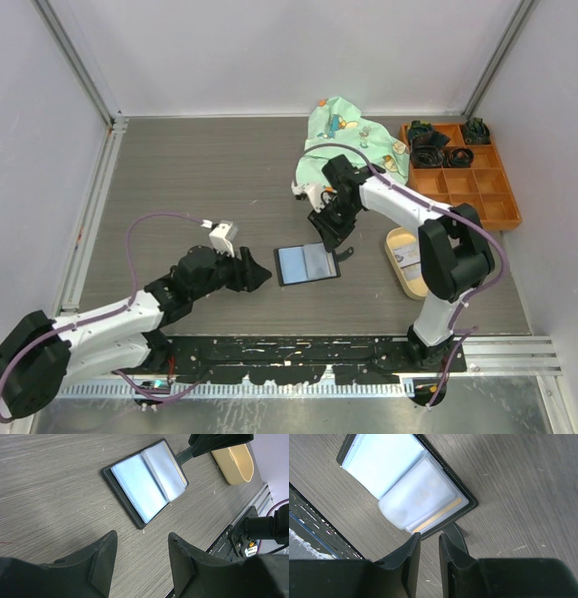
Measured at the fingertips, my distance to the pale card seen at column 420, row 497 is 1.9 inches.
